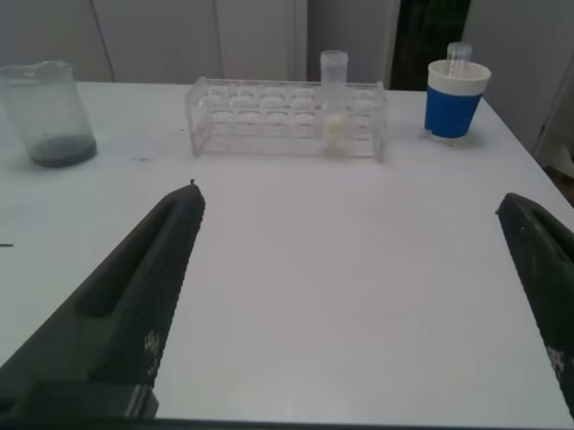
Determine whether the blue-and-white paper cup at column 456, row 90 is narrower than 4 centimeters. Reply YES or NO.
NO.

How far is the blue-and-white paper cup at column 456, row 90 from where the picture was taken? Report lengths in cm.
47.8 centimeters.

